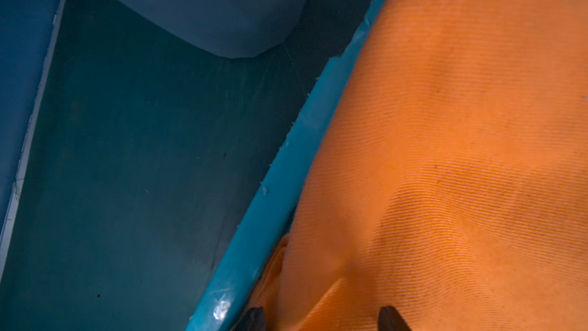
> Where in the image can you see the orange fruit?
orange fruit not found
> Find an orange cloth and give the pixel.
(506,127)
